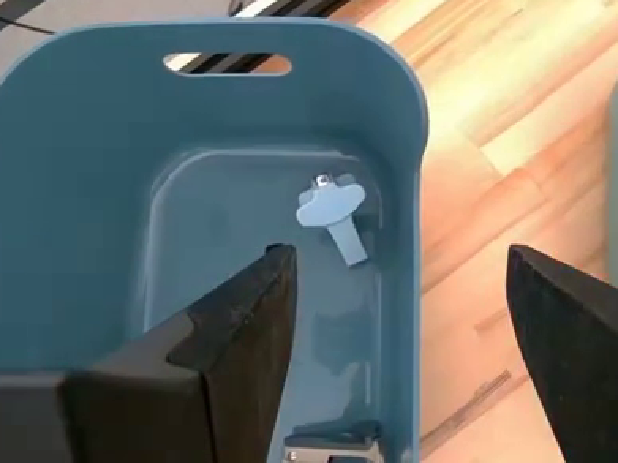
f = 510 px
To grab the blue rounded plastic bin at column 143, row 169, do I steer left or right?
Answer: left
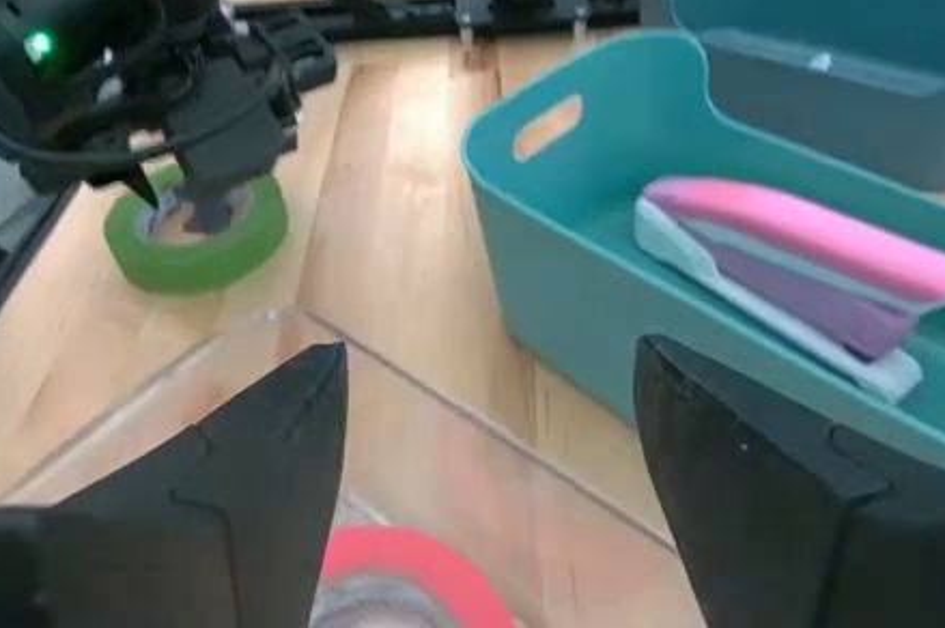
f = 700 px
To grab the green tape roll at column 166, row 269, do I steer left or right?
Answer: left
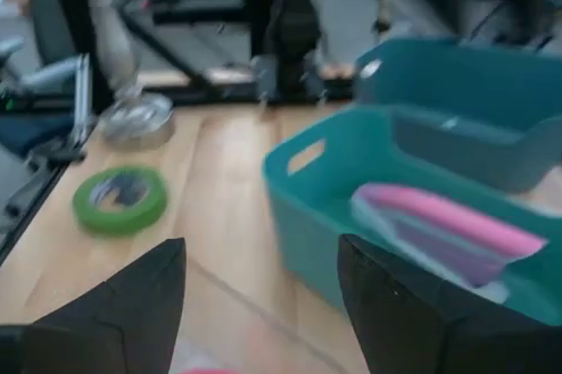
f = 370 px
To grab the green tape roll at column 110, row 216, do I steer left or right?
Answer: left
